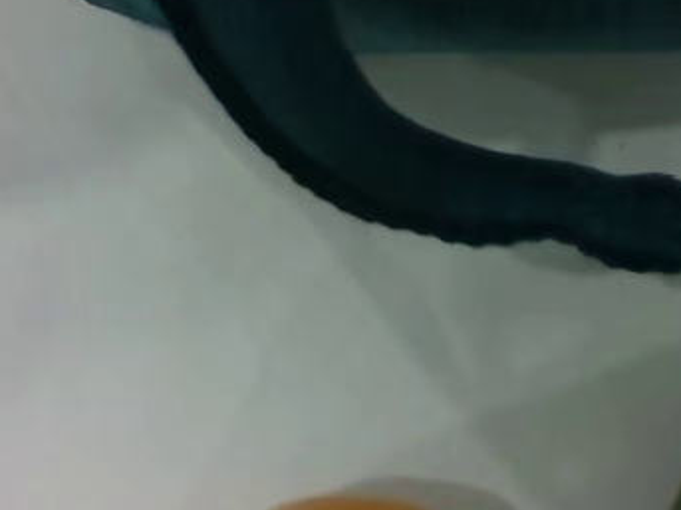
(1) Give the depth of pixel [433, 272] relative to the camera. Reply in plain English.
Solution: About 25.9 cm.
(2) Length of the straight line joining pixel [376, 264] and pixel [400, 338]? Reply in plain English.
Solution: About 1.7 cm apart.
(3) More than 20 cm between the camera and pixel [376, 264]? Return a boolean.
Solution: True
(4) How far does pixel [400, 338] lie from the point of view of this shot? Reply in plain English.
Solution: I'd estimate 25.6 cm.
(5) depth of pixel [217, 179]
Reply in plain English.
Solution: Approximately 27.4 cm.
